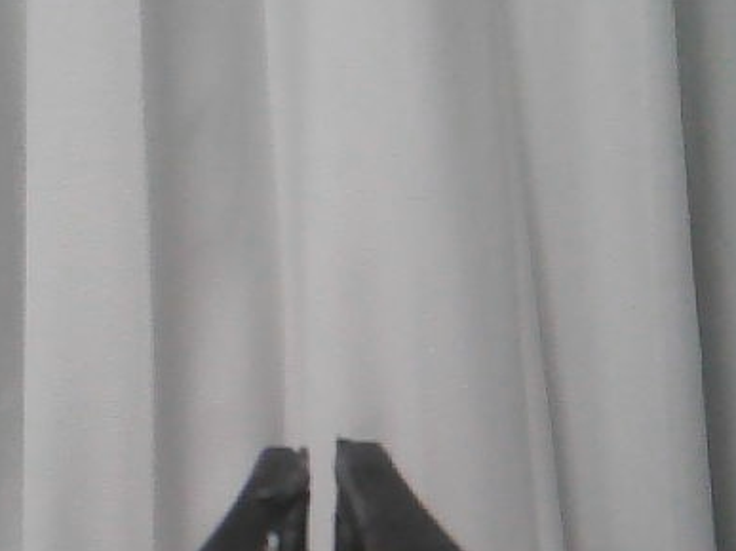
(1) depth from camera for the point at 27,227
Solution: 61.2 centimetres.
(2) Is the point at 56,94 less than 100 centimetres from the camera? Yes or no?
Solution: Yes.
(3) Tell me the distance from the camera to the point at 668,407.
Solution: 68.6 centimetres.
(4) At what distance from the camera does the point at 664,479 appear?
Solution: 69.2 centimetres.
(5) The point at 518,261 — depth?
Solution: 67.3 centimetres.
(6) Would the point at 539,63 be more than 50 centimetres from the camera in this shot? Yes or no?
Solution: Yes.
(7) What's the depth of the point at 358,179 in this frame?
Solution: 64.3 centimetres.
